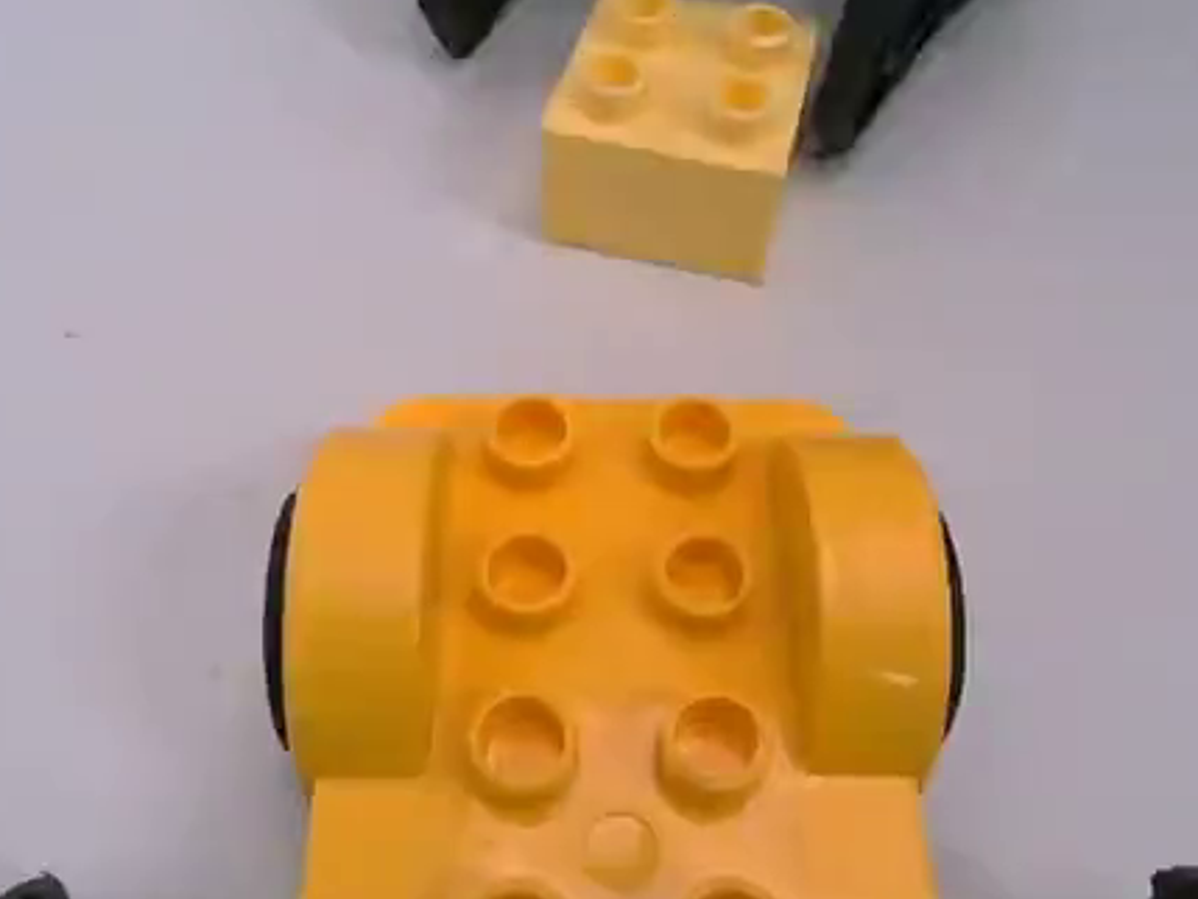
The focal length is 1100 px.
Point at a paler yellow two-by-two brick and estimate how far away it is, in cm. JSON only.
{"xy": [677, 132], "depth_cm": 14.2}
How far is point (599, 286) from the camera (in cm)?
15.3
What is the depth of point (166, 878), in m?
0.107
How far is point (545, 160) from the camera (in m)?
0.146
